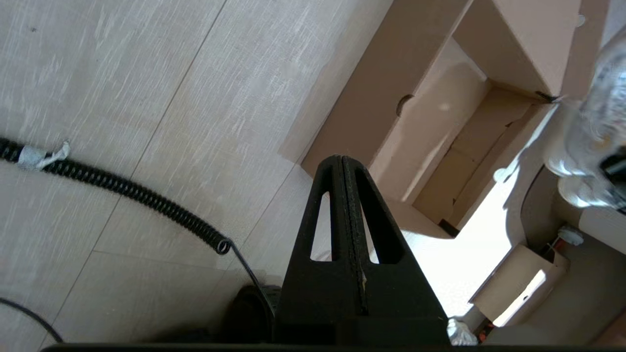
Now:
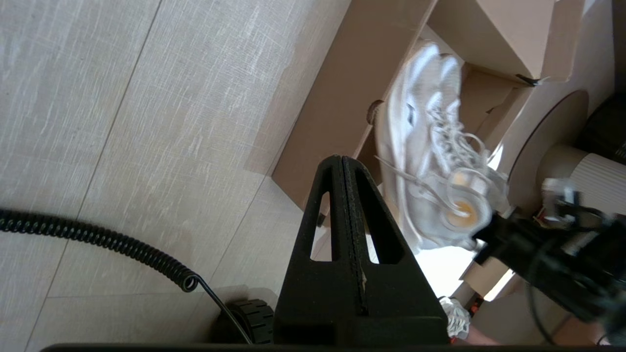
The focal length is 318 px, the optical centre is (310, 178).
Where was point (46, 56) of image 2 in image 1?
[133, 31]
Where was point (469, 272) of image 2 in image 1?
[480, 294]
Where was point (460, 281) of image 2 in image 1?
[470, 305]
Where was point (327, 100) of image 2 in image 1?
[359, 97]
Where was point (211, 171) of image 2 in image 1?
[248, 152]
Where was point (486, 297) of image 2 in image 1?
[495, 322]
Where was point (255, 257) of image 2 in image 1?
[275, 243]
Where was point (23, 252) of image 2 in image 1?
[83, 203]
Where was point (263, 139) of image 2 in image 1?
[297, 128]
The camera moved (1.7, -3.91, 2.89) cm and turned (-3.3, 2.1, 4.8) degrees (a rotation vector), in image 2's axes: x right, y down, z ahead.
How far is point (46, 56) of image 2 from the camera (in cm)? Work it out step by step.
Same point in image 1: (133, 31)
Lens distortion: small
With the camera's turn undone = (133, 31) rotated by (3.3, -2.1, -4.8) degrees = (99, 21)
Shift in x = 99 - 46 = 53 px
Pixels from centre = 99 - 310 = -211 px
Depth = (focal length * move right - pixels from centre * move ahead) / shift = (318 * 1.7 - (-211) * 2.89) / 53 = (540.6 - (-609.79)) / 53 = 1150.39 / 53 = 21.7 cm
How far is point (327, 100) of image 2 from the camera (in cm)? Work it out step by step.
Same point in image 1: (359, 97)
Lens distortion: small
With the camera's turn undone = (359, 97) rotated by (3.3, -2.1, -4.8) degrees = (340, 74)
Shift in y = 74 - 100 = -26 px
Pixels from centre = 74 - 178 = -104 px
Depth = (focal length * move down - pixels from centre * move ahead) / shift = (318 * (-3.91) - (-104) * 2.89) / (-26) = (-1243.38 - (-300.56)) / (-26) = -942.82 / (-26) = 36.3 cm
